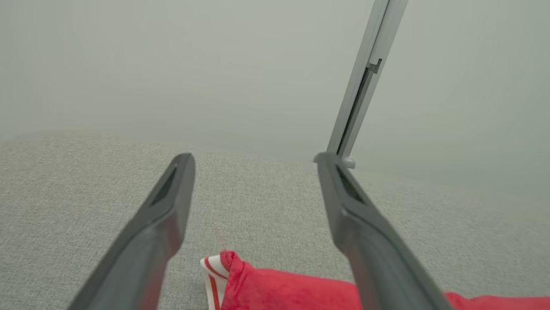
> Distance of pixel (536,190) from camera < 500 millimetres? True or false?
false
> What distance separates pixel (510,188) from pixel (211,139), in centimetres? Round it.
83 centimetres
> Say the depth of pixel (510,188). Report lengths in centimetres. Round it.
87 centimetres
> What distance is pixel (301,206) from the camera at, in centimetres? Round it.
35 centimetres
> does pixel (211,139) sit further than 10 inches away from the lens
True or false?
true
